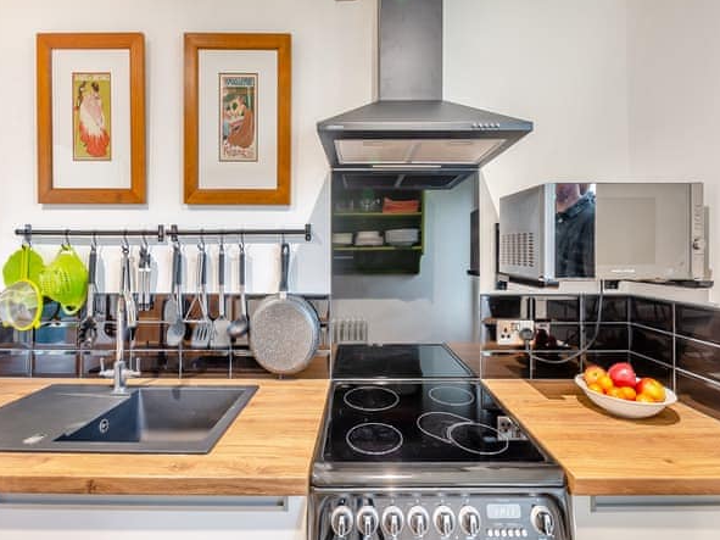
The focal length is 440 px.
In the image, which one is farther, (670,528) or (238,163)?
(238,163)

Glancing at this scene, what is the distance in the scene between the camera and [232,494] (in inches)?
36.6

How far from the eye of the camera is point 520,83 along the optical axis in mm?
1576

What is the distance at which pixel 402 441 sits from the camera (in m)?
1.11

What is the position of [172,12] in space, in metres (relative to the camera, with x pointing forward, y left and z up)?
(1.56, 0.68, 0.93)

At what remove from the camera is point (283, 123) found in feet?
5.10

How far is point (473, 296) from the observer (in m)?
1.59

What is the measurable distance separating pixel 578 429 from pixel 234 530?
88cm

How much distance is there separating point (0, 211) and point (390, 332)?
4.89 feet

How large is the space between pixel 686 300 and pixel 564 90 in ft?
2.70

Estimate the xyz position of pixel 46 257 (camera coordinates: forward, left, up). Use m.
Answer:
(1.60, 1.14, 0.05)

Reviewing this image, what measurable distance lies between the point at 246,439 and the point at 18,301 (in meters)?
1.00

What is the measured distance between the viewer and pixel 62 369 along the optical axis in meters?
1.59

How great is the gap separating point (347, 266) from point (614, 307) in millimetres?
976

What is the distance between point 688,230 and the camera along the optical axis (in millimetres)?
1172

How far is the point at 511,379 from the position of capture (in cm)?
158

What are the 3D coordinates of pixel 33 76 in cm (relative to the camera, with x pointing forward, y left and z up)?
(158, 119, 70)

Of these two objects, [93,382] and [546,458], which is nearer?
[546,458]

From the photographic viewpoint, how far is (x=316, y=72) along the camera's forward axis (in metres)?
1.57

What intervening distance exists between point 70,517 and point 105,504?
8cm

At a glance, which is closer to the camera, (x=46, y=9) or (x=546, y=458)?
(x=546, y=458)
